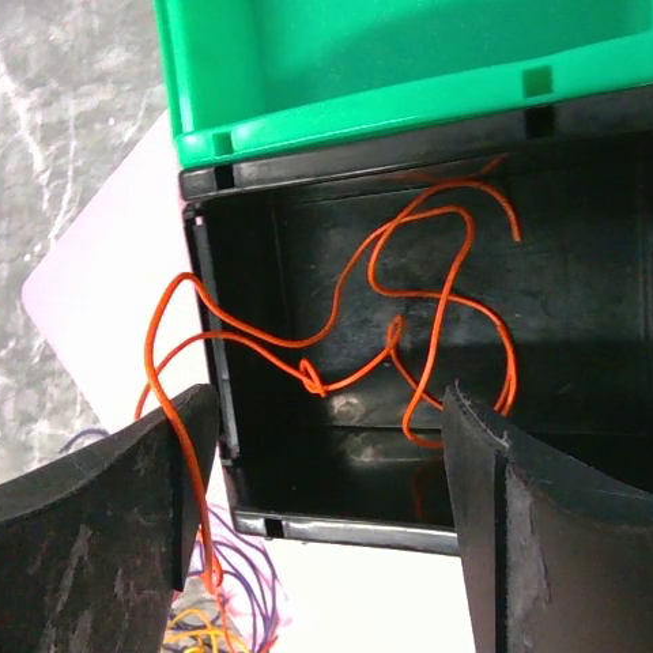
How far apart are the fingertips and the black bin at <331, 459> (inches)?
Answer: ~3.6 inches
